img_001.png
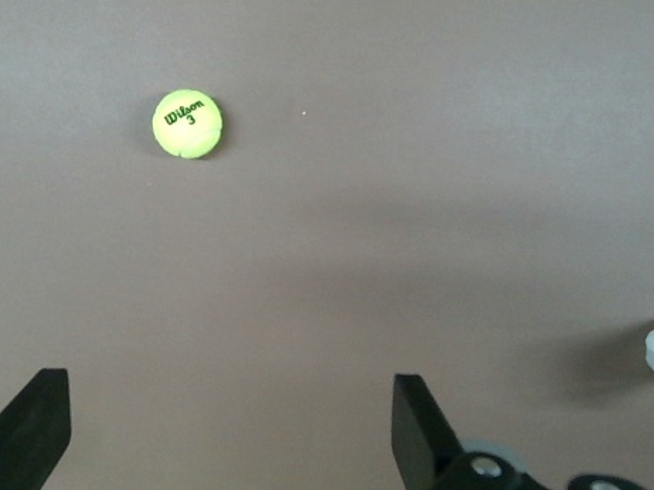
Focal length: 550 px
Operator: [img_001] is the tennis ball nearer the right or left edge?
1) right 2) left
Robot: 2
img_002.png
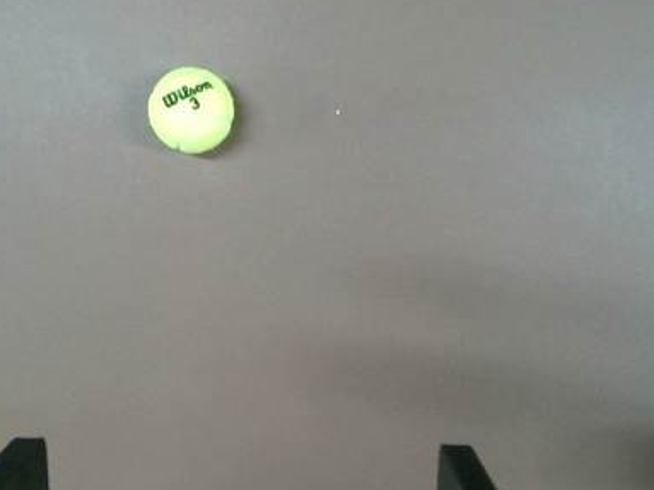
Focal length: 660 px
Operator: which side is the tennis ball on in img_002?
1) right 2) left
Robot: 2
